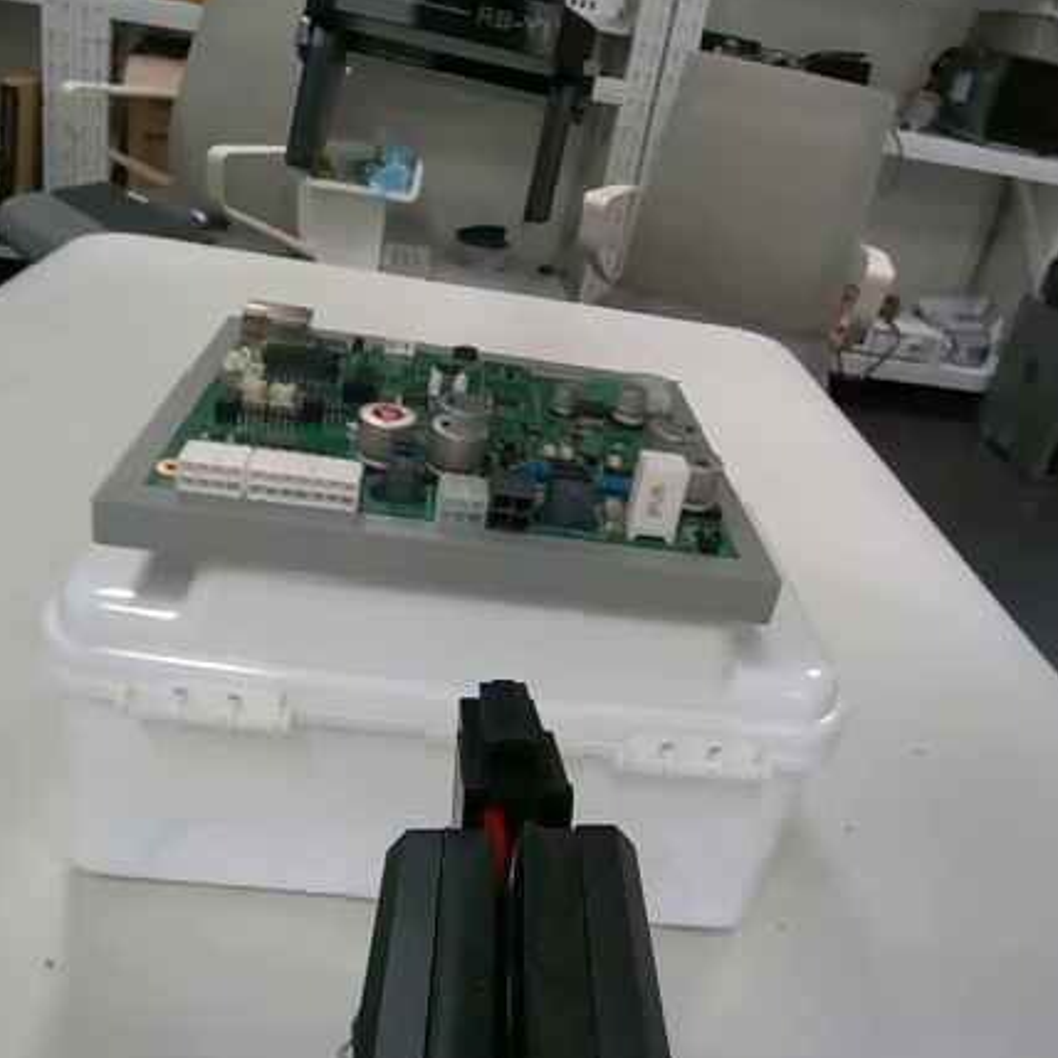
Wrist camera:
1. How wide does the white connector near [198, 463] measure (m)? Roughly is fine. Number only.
0.02
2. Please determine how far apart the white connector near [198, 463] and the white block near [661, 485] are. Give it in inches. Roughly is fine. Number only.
5
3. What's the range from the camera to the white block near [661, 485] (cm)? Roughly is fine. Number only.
28
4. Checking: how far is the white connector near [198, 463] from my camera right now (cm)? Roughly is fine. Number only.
27
